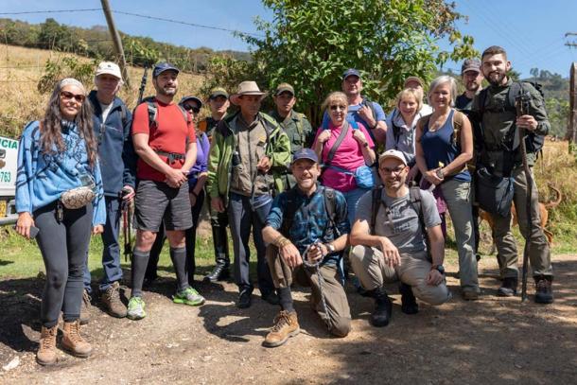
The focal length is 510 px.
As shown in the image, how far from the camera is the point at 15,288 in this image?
5164 millimetres

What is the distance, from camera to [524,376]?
3406 millimetres

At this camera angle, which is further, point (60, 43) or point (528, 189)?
point (60, 43)

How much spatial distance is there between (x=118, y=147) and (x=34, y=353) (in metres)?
1.87

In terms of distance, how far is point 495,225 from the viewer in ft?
16.9

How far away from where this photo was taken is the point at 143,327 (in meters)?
4.49

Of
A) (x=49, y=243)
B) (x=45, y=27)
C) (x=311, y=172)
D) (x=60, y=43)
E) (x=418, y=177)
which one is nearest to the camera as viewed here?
(x=49, y=243)

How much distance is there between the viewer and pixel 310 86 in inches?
290

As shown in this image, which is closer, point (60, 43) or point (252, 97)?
point (252, 97)

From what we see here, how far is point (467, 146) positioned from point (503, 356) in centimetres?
196

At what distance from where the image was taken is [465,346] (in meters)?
3.91

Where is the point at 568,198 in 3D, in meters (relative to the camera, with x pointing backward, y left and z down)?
(-9.84, -5.43, 0.11)

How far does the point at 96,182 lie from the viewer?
4.07m

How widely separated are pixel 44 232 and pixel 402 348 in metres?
2.83

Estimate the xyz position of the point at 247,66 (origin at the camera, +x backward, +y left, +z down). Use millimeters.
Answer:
(-9453, 769, -2350)

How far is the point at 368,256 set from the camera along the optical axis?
4449 mm

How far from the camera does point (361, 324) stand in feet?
14.6

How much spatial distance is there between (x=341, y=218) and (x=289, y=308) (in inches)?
35.6

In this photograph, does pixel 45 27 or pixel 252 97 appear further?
pixel 45 27

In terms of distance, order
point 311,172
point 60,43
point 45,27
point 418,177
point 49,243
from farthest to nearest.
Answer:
point 45,27 → point 60,43 → point 418,177 → point 311,172 → point 49,243

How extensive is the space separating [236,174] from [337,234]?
117cm

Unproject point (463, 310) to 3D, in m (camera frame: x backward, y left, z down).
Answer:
(-4.68, -1.61, 1.09)

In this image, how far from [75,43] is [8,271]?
7.62 meters
